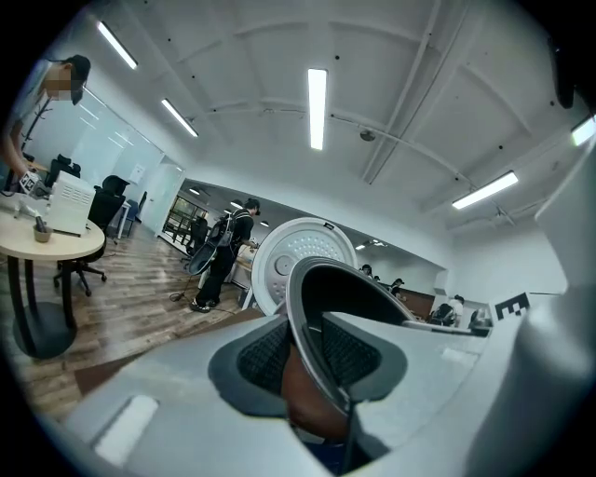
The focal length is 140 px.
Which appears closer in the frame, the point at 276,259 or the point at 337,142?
the point at 276,259

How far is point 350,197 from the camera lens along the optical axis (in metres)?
2.978

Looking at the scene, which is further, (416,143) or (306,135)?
(306,135)

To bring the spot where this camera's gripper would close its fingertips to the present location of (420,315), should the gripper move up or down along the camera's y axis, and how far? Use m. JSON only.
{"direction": "down", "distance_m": 1.915}

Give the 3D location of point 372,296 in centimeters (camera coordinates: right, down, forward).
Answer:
(10.2, 7.8, 18.7)

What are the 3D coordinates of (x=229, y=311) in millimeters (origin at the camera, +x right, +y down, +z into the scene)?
(-1043, 967, 1747)

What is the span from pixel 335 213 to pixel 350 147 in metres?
1.418

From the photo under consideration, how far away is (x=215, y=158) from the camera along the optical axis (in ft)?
11.407

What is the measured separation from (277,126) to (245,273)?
333.3 cm

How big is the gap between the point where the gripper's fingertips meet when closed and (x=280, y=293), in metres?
0.202

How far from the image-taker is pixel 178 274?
1997 millimetres

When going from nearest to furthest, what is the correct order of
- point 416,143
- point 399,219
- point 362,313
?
1. point 362,313
2. point 416,143
3. point 399,219

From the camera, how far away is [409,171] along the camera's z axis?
219.4 centimetres

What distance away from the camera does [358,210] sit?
292.3 centimetres

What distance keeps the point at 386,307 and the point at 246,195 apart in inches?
147.94

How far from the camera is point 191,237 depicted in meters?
2.473

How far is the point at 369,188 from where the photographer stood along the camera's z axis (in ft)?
9.738

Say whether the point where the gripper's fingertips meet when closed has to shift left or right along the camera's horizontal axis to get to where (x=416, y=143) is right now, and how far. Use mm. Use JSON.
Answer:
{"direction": "right", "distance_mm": 1817}

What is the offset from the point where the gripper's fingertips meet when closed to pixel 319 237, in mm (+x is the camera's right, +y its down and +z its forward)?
(32, -69, 226)

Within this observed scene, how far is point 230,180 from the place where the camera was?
10.882 feet

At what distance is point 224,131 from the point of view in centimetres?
311.2

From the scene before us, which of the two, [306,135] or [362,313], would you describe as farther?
[306,135]

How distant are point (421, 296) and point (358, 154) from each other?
4109 mm

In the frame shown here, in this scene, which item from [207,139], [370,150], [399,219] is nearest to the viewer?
[370,150]

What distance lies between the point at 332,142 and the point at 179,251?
4.692 metres

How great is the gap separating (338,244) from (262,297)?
219mm

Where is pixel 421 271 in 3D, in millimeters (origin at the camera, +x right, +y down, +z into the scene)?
(3572, 853, 3491)
